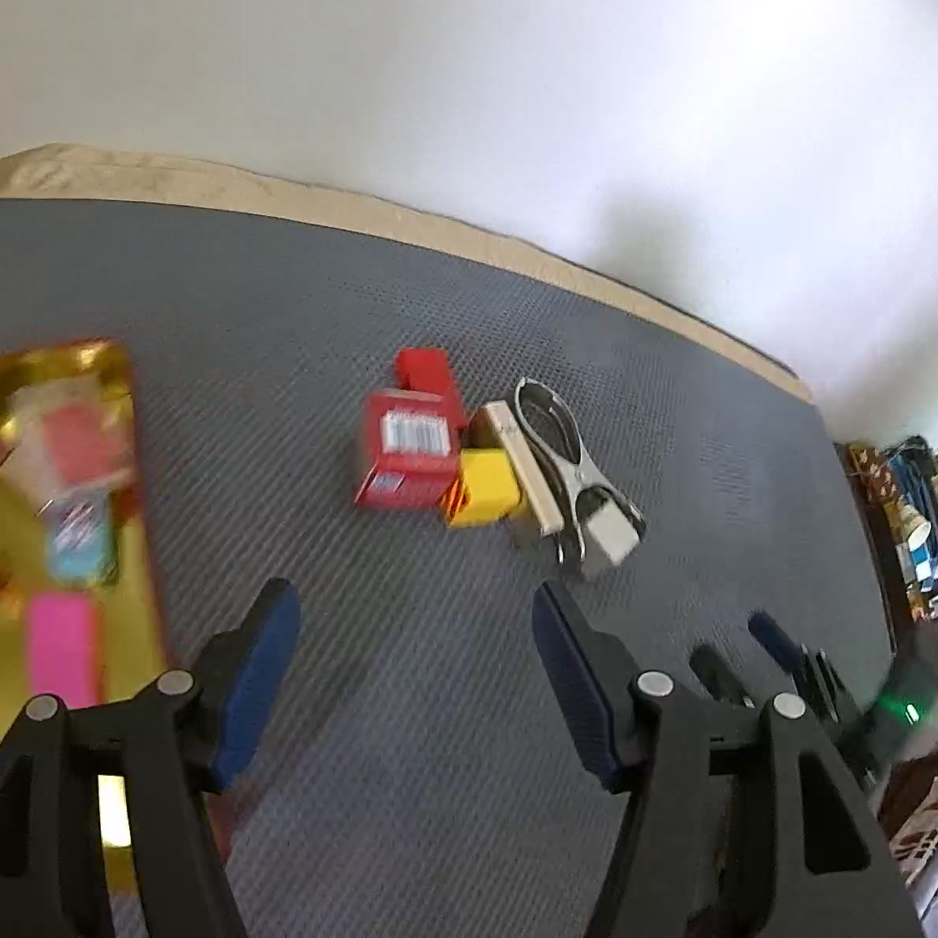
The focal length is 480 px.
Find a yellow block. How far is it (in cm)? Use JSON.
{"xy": [485, 491], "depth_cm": 25.6}
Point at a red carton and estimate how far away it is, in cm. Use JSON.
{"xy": [407, 463], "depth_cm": 23.1}
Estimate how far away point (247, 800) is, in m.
0.168
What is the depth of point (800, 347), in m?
0.593
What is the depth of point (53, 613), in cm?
15.8
